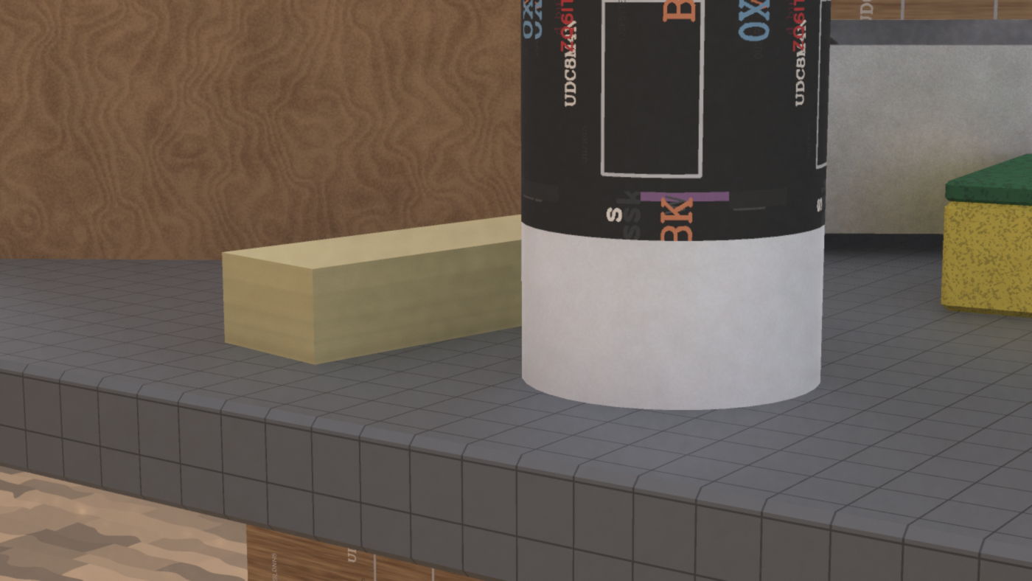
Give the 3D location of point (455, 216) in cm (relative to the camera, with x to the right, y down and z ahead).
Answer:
(-2.2, -2.7, 63.1)

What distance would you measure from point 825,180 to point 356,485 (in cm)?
13.6

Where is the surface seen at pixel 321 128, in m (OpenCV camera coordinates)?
(-0.070, -0.058, 0.628)

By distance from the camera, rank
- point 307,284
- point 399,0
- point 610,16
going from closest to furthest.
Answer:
point 610,16, point 307,284, point 399,0

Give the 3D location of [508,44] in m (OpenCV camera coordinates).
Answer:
(-0.002, -0.087, 0.619)

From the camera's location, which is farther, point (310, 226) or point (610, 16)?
point (310, 226)

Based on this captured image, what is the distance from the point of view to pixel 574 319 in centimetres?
41.8

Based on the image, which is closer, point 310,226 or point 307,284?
point 307,284

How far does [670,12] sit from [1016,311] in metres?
0.185

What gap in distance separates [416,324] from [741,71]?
0.130 metres

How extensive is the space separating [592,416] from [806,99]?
0.295 ft

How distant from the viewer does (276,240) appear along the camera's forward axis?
0.637 m

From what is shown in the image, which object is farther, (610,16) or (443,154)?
(443,154)

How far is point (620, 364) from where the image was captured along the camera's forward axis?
0.413m

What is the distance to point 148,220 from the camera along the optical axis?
25.12 inches

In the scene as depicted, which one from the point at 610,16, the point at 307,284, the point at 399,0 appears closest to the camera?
the point at 610,16

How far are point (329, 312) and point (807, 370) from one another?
4.96 inches

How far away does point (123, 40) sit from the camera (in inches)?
24.71

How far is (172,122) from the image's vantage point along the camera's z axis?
631 millimetres

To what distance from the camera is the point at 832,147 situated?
0.634 meters

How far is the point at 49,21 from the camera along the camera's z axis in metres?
0.628

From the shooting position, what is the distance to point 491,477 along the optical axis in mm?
376

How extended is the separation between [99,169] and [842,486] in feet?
1.210
